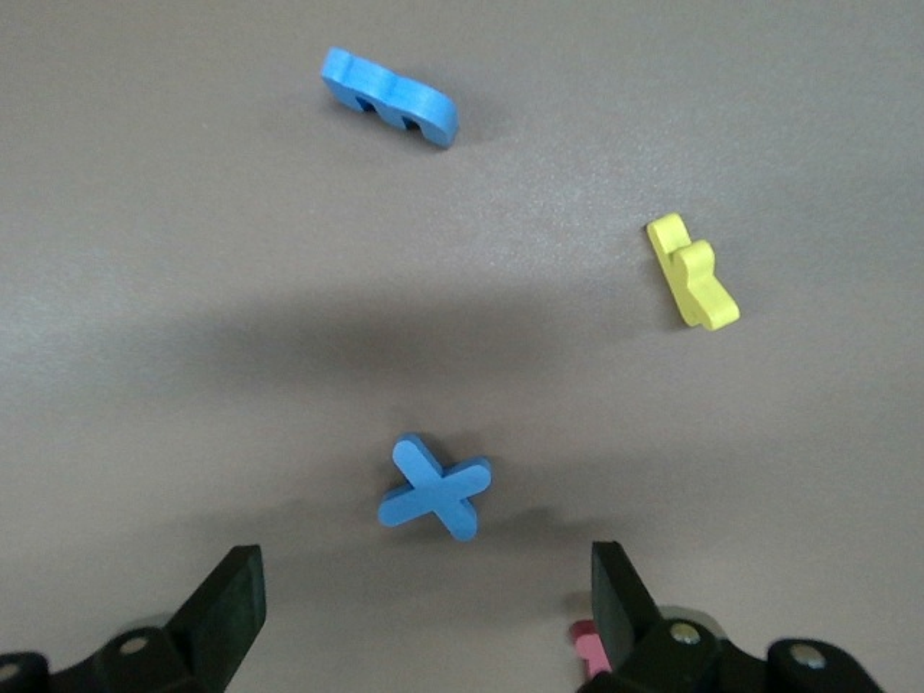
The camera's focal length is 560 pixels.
**Question:** wondering how long the yellow letter near [692, 273] is
[a] 3.6 cm
[b] 1.8 cm
**Answer:** a

**Question:** distance camera the yellow letter near [692, 273]
[a] 28.4 cm
[b] 52.8 cm
[c] 15.3 cm
**Answer:** c

**Question:** How far from the yellow letter near [692, 273] is the pink letter near [586, 646]?
[a] 12.2 cm
[b] 6.2 cm
[c] 3.1 cm
[d] 1.6 cm
**Answer:** a

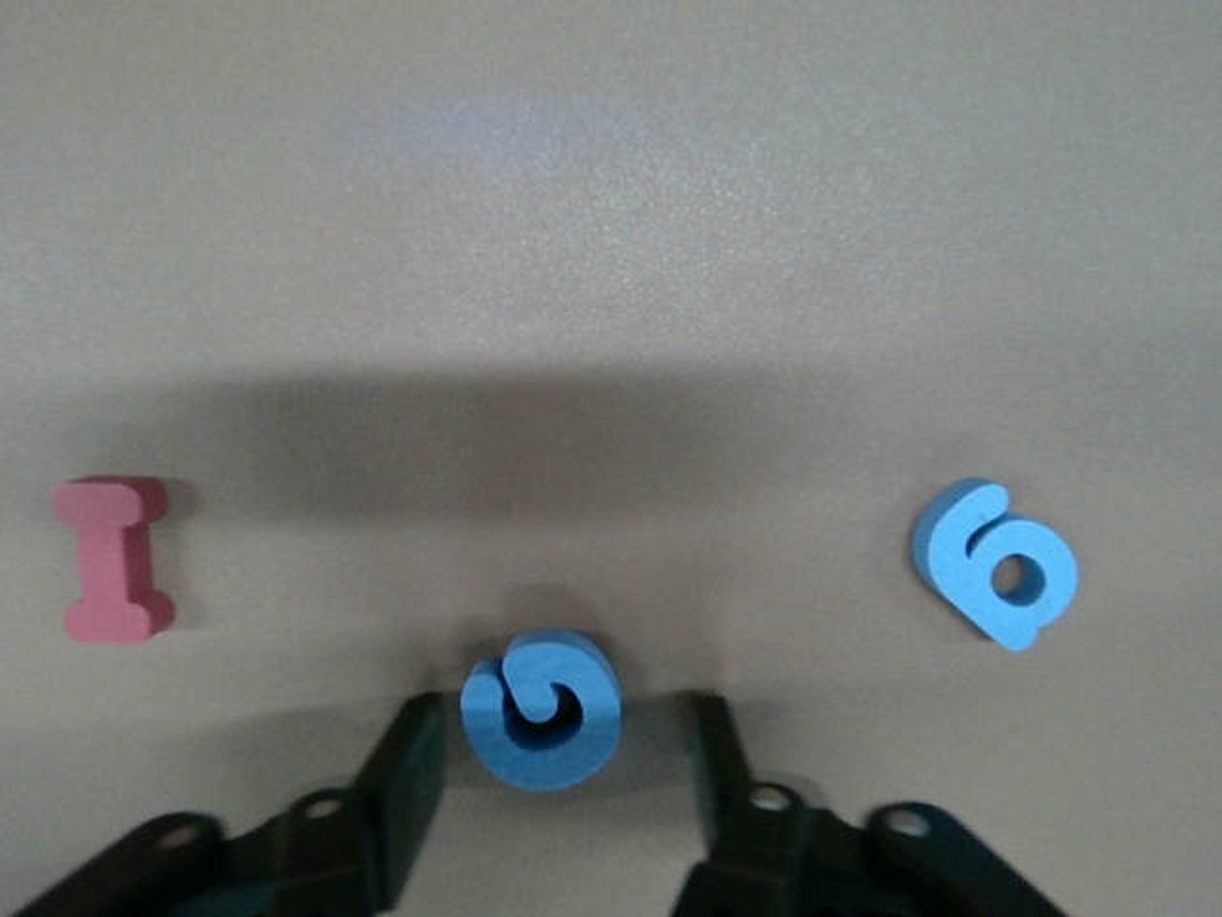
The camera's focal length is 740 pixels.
**Question:** distance camera the curled blue letter
[a] 21.8 cm
[b] 14.8 cm
[c] 32.0 cm
**Answer:** b

